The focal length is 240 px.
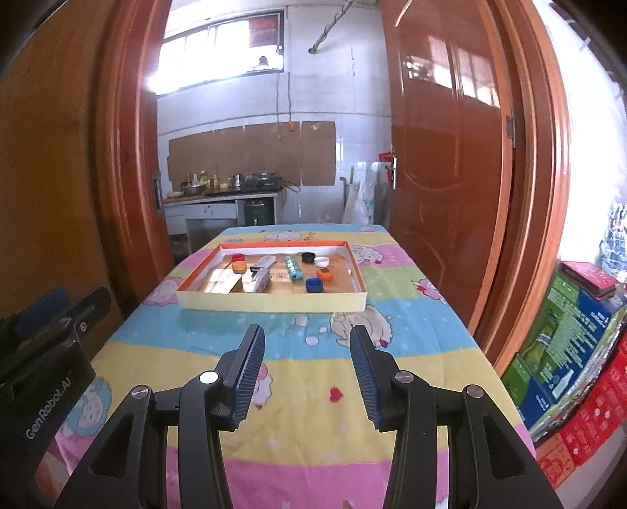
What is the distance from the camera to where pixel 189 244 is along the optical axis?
2.04 m

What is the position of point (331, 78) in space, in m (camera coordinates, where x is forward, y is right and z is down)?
(1.847, 0.219, -1.872)

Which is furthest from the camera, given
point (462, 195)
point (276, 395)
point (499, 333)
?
point (462, 195)

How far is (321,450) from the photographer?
0.16 m

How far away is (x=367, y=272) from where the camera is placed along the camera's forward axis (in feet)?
1.54

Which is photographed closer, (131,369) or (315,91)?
(131,369)

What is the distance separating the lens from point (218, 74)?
180.8 cm

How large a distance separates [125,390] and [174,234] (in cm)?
214.2

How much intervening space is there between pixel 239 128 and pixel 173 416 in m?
2.56

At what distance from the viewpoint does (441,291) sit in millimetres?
793

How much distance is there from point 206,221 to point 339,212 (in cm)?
131.7

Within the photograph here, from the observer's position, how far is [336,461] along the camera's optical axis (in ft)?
0.50

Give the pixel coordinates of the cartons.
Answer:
(564, 337)

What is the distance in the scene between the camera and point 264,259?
498mm

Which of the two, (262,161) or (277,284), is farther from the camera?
(262,161)

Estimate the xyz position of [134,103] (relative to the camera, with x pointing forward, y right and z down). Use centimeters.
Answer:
(28.9, -33.7, -31.8)

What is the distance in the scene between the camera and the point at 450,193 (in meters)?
0.68

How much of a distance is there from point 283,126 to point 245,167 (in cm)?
56.0

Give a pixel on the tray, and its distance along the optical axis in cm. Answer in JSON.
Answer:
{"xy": [274, 304], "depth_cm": 34.8}
